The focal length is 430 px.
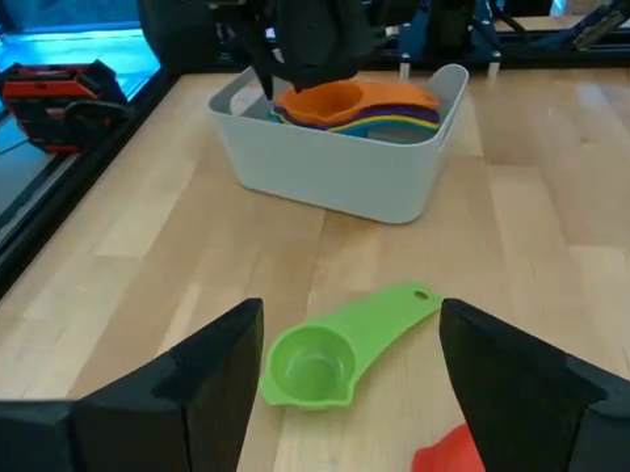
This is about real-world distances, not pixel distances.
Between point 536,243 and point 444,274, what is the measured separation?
0.079m

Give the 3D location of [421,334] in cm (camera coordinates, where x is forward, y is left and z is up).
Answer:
(27.6, -6.9, -6.4)

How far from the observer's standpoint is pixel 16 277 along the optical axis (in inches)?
13.35

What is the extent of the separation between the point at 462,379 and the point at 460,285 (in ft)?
0.725

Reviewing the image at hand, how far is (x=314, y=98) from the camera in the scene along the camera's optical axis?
1.258 feet

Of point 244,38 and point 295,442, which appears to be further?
point 244,38

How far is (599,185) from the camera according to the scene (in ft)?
1.196

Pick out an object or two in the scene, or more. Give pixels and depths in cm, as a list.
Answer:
- basket [334, 171]: 32.9 cm

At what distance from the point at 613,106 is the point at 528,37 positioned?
0.145 meters

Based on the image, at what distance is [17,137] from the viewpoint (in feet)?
7.340

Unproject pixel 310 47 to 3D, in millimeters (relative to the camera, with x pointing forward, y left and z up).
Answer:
(246, 3, 109)

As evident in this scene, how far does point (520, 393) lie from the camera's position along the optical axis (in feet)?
0.235

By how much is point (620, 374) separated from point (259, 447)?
0.214 meters

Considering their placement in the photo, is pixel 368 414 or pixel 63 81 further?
pixel 63 81

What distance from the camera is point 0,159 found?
2082 millimetres

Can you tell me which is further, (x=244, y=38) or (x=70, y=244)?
(x=70, y=244)

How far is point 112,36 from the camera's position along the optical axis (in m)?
3.173

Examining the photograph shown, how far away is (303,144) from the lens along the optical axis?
322 mm
